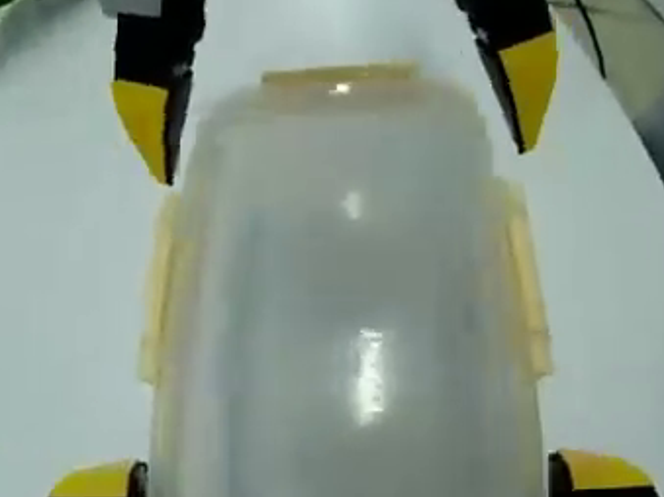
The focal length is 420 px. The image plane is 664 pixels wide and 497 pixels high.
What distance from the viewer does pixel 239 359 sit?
0.174 metres

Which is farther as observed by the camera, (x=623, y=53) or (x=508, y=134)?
(x=623, y=53)

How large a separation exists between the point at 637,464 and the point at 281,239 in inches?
8.12

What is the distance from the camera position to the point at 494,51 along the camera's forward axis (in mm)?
108

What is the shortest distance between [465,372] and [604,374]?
0.072m

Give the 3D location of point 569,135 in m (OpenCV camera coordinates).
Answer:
(0.147, -0.072, 0.223)

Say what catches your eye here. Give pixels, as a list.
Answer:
- clear plastic container [347, 329]

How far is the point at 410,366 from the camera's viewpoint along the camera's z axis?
16.7 cm

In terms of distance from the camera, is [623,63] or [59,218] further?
[623,63]

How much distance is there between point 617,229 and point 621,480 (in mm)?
165

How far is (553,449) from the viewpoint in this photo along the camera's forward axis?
0.480 feet

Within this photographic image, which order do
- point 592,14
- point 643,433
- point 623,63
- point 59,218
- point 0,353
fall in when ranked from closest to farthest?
point 643,433 < point 0,353 < point 59,218 < point 623,63 < point 592,14

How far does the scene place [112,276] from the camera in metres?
0.206

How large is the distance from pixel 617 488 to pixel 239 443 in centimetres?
14.3

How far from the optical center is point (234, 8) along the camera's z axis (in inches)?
12.55

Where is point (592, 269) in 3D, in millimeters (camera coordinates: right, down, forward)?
(133, 9, 183)

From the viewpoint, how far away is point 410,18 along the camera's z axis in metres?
0.288

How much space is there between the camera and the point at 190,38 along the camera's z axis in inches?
4.25
